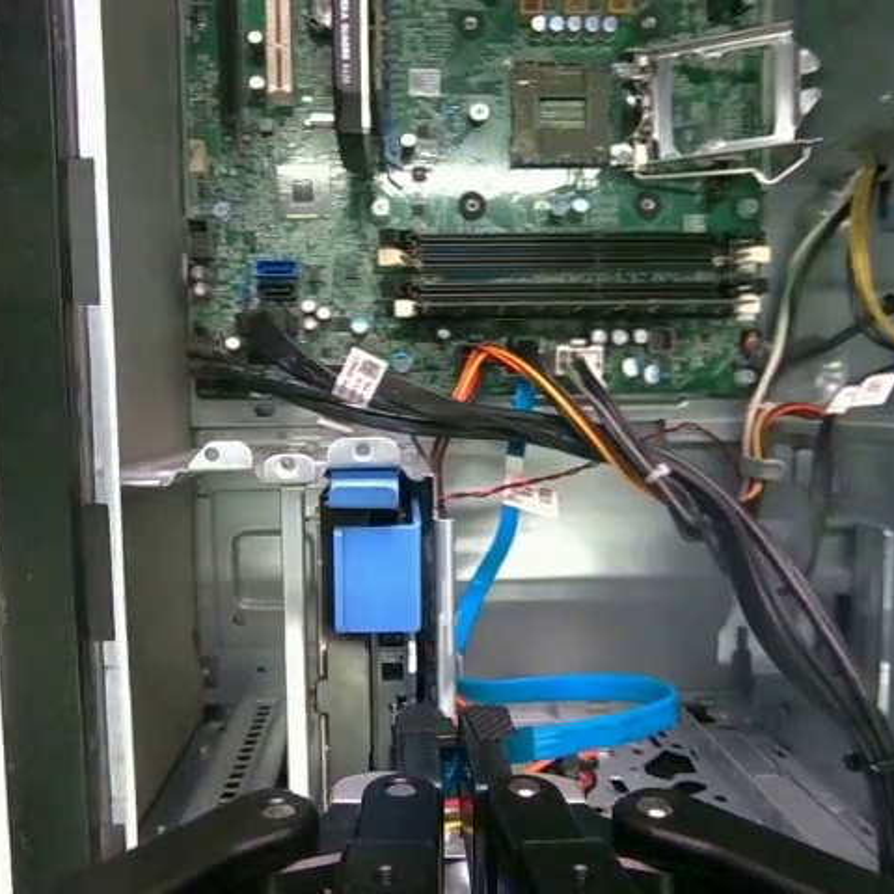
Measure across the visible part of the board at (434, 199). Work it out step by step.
Real span ≈ 24.5 cm
Opposite edges: (187, 199), (762, 199)
Apparent span = 762 - 187 = 575 px
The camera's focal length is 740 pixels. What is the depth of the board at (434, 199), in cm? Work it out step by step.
Distance from the camera = focal length × real span / apparent span = 740 × 24.5 / 575 = 31.5 cm
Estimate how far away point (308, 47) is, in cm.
30.2
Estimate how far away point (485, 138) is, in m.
0.31
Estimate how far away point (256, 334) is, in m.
0.27
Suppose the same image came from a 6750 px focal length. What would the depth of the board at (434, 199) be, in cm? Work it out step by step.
Distance from the camera = focal length × real span / apparent span = 6750 × 24.5 / 575 = 287.6 cm
